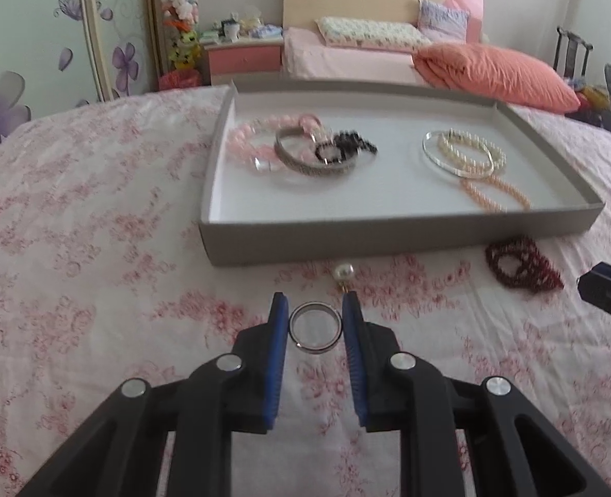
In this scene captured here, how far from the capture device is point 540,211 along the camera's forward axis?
171 mm

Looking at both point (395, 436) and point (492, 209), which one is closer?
point (395, 436)

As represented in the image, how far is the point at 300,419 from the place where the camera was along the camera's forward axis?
0.127m

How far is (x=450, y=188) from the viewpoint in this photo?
23.3 centimetres

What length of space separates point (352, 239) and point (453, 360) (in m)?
0.086

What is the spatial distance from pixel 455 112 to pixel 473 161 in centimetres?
11.3

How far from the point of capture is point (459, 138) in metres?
0.280

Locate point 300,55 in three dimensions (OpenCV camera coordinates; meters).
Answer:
(-0.030, -0.935, 1.343)

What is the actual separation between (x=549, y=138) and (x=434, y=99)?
19.6 centimetres

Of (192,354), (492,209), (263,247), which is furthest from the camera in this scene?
(492,209)

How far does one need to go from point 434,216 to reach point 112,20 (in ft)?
5.660

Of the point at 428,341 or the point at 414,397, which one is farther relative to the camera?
the point at 428,341

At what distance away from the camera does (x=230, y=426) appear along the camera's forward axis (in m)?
0.061

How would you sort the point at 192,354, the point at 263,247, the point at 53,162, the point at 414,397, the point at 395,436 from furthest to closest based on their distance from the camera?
the point at 53,162, the point at 263,247, the point at 192,354, the point at 395,436, the point at 414,397

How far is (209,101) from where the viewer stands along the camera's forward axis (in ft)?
1.073

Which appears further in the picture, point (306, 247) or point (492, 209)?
point (492, 209)

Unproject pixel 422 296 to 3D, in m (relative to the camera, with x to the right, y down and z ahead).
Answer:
(0.066, 0.028, 0.171)

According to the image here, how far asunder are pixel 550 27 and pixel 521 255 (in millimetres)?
3228

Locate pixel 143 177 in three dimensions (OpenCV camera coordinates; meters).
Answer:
(-0.134, -0.056, 0.232)

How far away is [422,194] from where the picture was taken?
22.7 centimetres

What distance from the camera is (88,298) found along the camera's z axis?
0.157 m

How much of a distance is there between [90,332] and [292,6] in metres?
2.117

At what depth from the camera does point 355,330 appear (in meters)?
0.093
